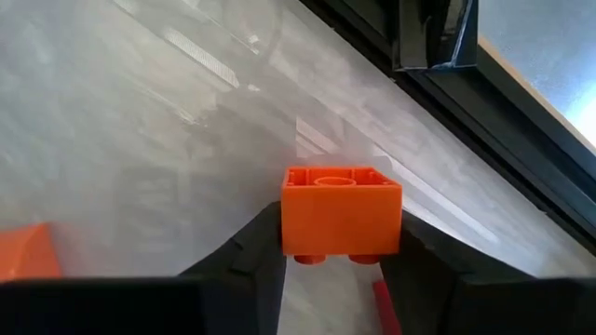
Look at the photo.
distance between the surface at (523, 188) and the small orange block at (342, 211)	9 centimeters
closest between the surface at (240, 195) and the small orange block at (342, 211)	the small orange block at (342, 211)
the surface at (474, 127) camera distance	11 centimeters
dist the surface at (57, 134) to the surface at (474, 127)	14 centimeters
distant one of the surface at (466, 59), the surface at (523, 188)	the surface at (523, 188)
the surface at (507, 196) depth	12 centimeters
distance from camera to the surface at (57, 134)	10 centimeters
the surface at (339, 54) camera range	11 centimeters
